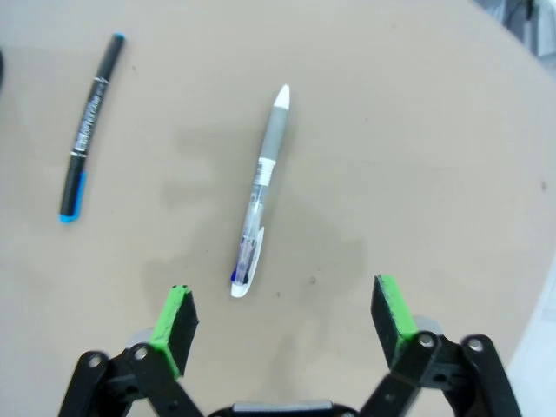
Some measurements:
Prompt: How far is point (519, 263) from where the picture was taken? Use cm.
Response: 26.2 cm

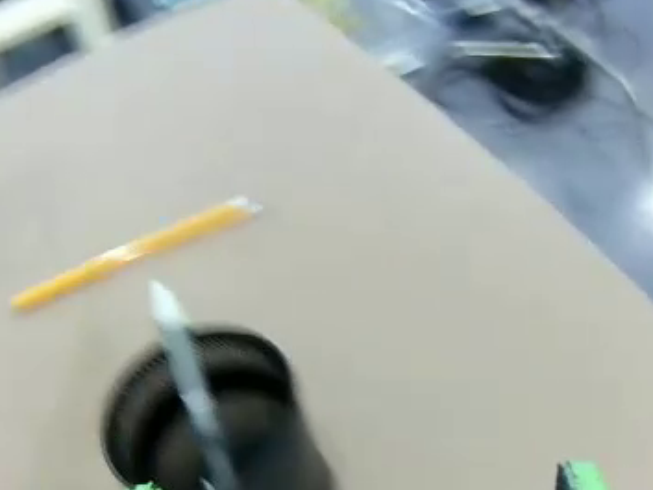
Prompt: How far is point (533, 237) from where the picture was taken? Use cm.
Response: 41.4 cm

